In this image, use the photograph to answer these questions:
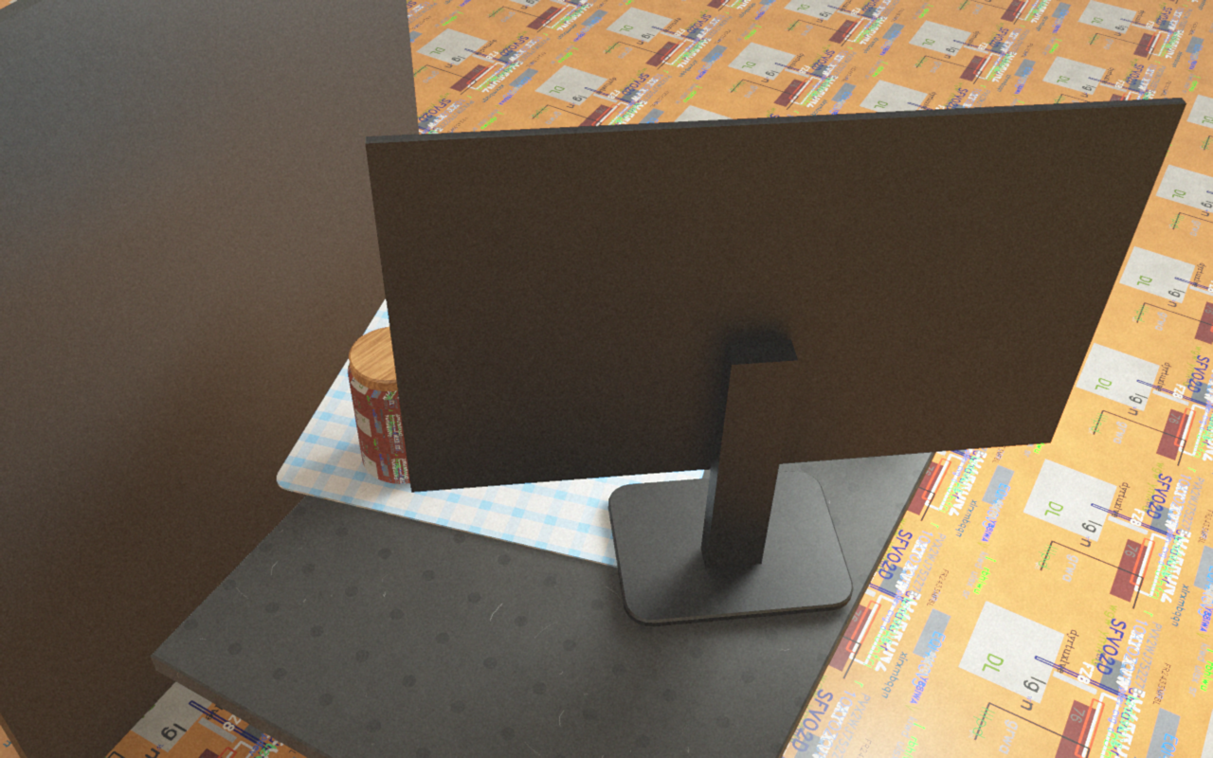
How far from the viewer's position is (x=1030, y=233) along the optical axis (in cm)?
98.4

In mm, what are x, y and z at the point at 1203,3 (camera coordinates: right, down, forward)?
(1614, -1015, 3378)

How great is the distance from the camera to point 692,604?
1167 millimetres

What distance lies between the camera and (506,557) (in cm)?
121.6

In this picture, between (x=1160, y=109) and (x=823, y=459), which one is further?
(x=823, y=459)

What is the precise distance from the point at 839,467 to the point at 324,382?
2.889 ft

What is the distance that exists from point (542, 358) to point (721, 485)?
0.214m

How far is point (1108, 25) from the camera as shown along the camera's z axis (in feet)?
10.759

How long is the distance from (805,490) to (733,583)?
143 mm

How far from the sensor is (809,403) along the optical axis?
3.577 ft

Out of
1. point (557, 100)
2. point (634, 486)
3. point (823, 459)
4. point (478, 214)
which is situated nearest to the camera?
point (478, 214)

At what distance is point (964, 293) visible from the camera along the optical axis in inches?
40.17

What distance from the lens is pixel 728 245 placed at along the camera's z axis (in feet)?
3.133

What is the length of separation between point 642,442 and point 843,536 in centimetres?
27.0

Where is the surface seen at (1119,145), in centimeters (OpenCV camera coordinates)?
(38.3, -17.4, 93.3)

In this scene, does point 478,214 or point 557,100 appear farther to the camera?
point 557,100

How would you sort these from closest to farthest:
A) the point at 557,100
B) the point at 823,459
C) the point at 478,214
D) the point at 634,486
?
the point at 478,214 → the point at 823,459 → the point at 634,486 → the point at 557,100

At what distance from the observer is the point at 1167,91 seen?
304.9cm

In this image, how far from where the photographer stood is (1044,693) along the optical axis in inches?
72.32

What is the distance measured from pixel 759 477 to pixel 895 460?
269 mm

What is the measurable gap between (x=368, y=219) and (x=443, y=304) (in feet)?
2.975

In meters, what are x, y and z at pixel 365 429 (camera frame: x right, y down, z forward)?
(-0.237, 0.050, 1.227)

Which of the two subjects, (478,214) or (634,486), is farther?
(634,486)
